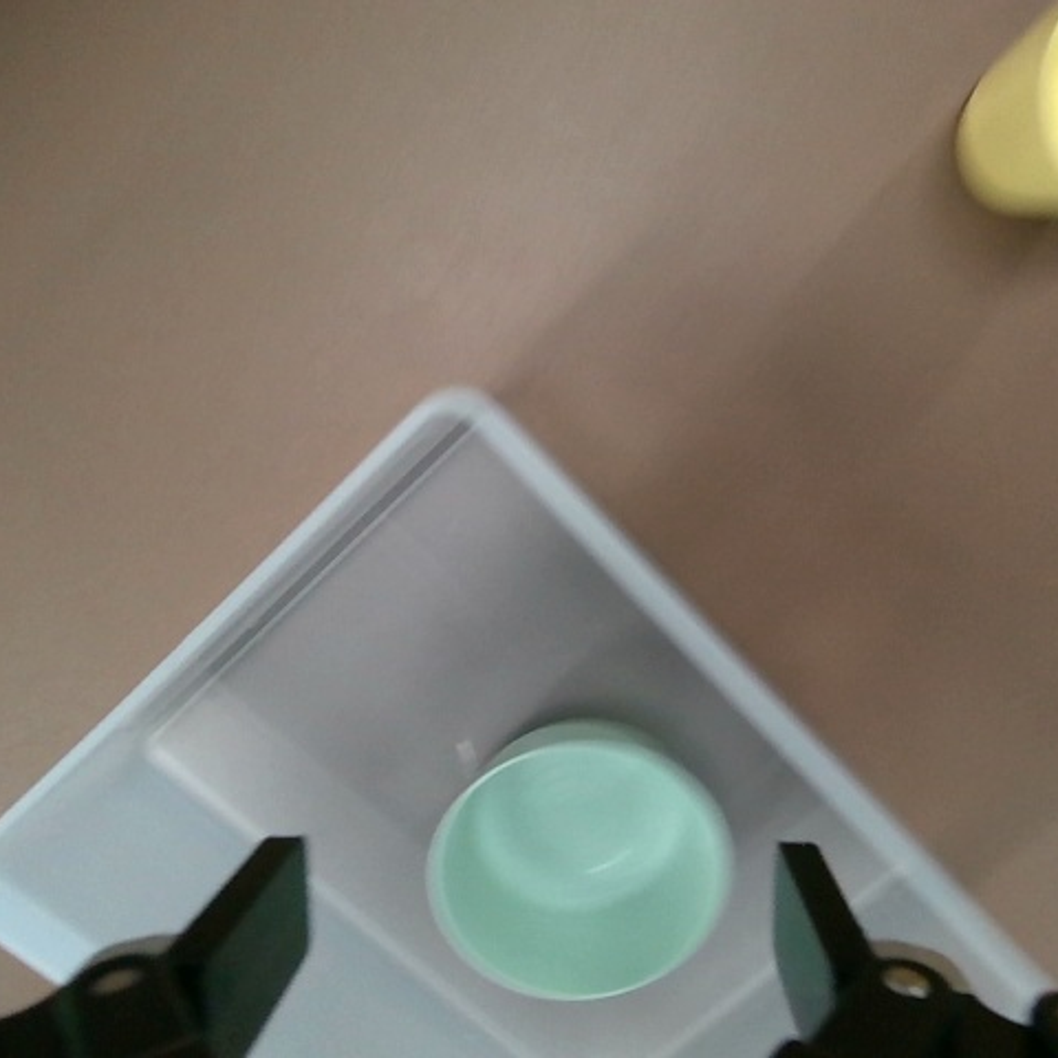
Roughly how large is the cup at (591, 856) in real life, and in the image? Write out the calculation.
True size ≈ 12.2 cm
Opposite edges: (483, 973), (677, 765)
Apparent size = √((677 − 483)² + (973 − 765)²) = 284 px
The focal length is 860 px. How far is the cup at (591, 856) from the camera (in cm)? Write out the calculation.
Depth = focal length × true size ÷ apparent size = 860 × 12.2 ÷ 284 = 36.9 cm
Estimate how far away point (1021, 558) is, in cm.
37.2
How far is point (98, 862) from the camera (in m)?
0.360
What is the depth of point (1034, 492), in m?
0.366
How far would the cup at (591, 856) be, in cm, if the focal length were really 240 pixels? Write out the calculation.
Depth = focal length × true size ÷ apparent size = 240 × 12.2 ÷ 284 = 10.3 cm
